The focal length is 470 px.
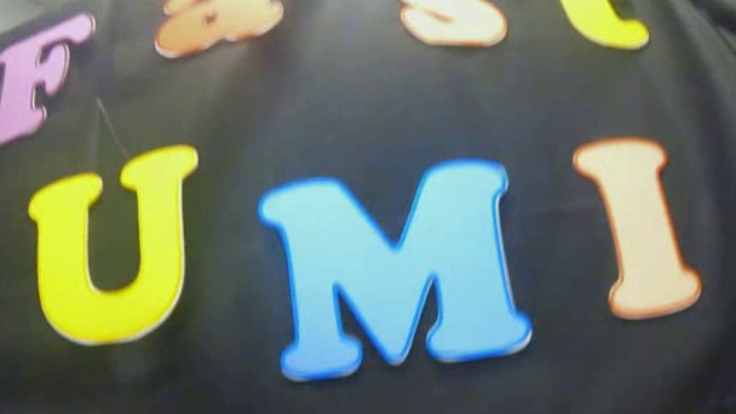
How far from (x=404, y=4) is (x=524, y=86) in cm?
25.1

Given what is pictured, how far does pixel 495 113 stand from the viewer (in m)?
0.643

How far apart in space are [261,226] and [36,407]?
0.498 meters

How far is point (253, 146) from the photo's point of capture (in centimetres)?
63.5

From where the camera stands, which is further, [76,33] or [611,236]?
[76,33]

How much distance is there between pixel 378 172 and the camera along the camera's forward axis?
0.619 m

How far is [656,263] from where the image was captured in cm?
56.9

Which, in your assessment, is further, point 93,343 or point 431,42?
point 431,42

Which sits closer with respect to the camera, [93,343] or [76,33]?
[93,343]

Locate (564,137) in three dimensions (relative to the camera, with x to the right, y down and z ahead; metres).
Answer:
(0.285, -0.130, 0.628)

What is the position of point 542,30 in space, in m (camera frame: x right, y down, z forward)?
(0.295, -0.360, 0.691)

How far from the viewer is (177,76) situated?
67.8 cm

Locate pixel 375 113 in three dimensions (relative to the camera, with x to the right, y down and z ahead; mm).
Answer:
(13, -154, 646)

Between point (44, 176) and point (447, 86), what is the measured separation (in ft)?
2.144

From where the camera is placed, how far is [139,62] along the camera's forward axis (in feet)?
2.272

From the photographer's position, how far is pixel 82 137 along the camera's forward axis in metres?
0.649

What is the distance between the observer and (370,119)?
0.643m

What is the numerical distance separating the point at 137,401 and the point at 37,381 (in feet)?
0.633

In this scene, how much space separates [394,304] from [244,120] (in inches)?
14.42

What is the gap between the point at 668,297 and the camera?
1.819 feet

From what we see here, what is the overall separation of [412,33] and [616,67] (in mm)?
342
